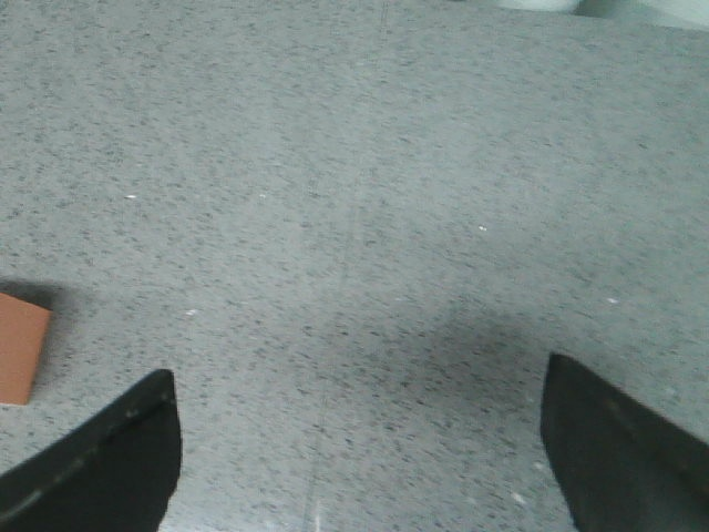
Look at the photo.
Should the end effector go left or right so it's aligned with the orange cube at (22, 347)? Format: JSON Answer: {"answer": "left"}
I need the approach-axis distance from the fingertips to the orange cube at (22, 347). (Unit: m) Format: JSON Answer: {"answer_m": 0.187}
